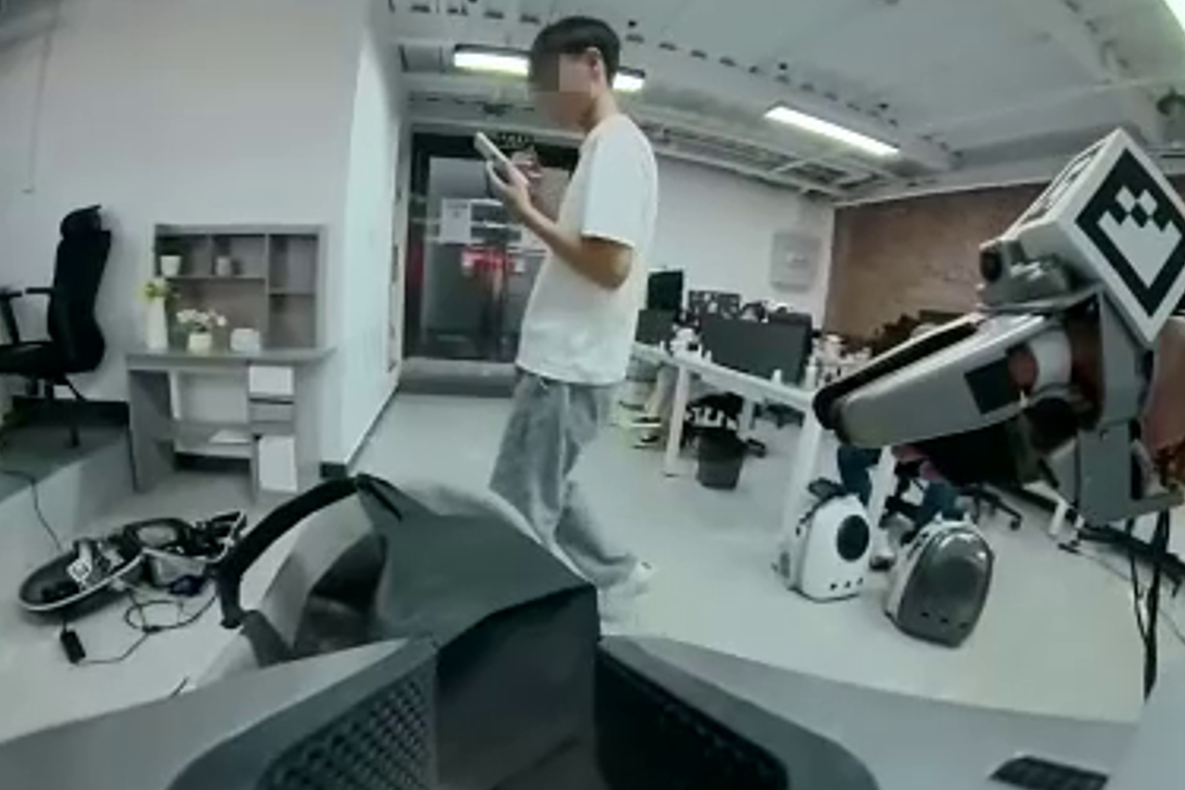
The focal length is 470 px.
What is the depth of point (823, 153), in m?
3.752
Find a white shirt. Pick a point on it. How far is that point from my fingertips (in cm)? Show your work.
Where the fingertips would meet: pixel (559, 621), depth ≈ 11.0 cm
White shirt: pixel (579, 323), depth ≈ 101.1 cm
Ahead = object depth - fingertip depth = 101.1 - 11.0 = 90.1 cm
Right of the fingertips ≈ 10.6 cm
Down from the fingertips ≈ -22.3 cm
Straight-line distance = √(ahead² + right² + down²) = √(90.1² + 10.6² + (-22.3)²) = 93.4 cm
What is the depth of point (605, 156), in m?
0.896
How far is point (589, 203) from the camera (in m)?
0.889
